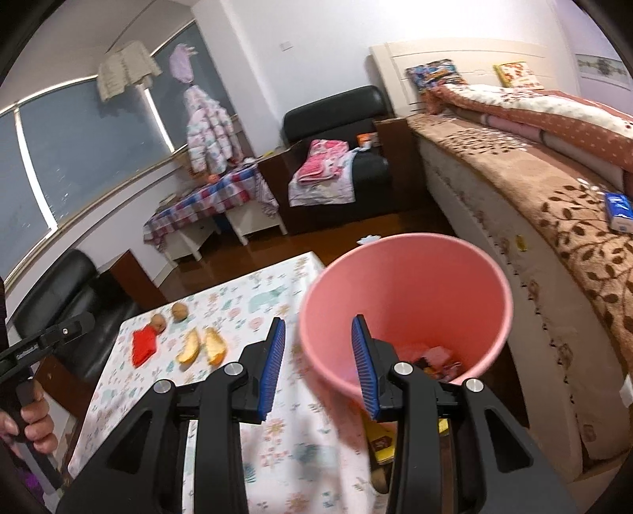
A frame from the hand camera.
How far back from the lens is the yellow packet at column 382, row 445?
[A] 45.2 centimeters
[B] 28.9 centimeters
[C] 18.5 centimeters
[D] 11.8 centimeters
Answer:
B
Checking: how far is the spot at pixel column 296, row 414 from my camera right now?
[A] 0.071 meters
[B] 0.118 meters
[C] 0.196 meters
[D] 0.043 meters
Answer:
C
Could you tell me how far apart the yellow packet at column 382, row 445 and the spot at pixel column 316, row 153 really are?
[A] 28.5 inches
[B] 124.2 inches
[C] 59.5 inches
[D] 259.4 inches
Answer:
C
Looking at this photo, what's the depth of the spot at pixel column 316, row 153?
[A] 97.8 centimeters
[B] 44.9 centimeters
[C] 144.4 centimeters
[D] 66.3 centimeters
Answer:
C
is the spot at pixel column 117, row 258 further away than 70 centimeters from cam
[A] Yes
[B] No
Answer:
A
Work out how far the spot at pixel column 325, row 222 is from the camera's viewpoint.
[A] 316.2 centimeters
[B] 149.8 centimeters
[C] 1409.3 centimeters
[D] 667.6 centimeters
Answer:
B
